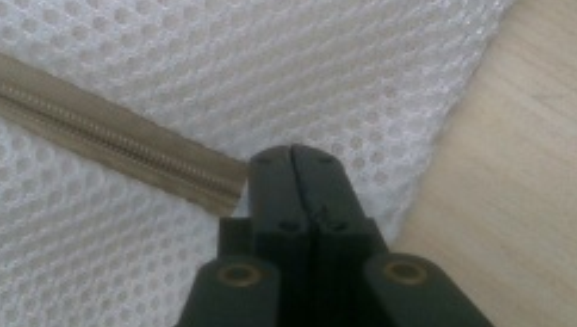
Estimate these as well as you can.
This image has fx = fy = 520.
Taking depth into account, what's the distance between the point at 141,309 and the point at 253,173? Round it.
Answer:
~4cm
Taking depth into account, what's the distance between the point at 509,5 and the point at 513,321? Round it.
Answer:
~6cm
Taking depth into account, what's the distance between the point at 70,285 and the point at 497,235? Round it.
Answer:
~9cm
